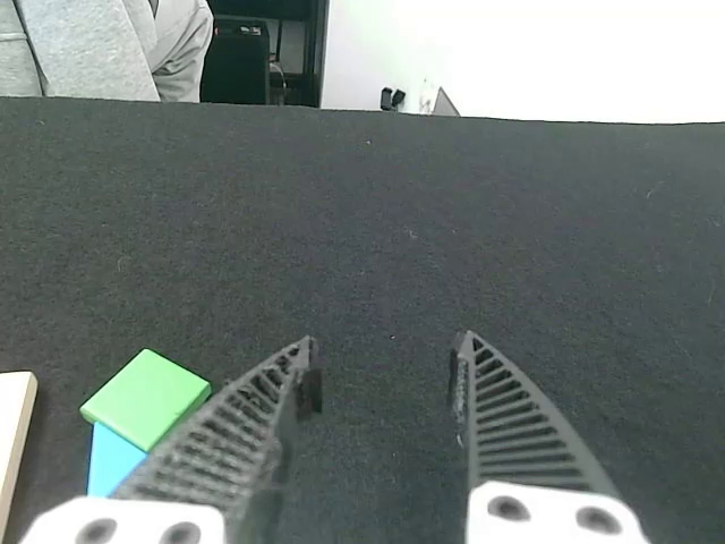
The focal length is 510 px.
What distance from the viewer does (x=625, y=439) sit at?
0.21 meters

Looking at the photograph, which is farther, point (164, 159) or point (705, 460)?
point (164, 159)

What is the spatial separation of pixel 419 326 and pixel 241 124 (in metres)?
0.20

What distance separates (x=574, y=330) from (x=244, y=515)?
20.0 cm

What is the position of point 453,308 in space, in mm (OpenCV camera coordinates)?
(47, 20, 246)

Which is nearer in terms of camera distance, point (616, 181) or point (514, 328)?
point (514, 328)

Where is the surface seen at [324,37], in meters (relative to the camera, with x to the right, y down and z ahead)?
(-0.065, -0.467, 1.051)

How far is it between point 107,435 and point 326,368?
0.09 m

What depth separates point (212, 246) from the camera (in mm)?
263

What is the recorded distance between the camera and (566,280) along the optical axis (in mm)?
265

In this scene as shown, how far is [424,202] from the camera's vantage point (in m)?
0.30

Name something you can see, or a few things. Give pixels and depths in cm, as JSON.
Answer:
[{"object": "green square", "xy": [144, 397], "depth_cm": 19.6}]

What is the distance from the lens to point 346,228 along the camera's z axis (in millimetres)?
280

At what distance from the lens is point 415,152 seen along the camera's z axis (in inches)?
13.33

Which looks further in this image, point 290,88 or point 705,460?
point 290,88

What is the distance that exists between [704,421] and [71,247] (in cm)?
29.8

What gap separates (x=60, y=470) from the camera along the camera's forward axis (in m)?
0.18

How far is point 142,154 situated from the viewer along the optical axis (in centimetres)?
31.3
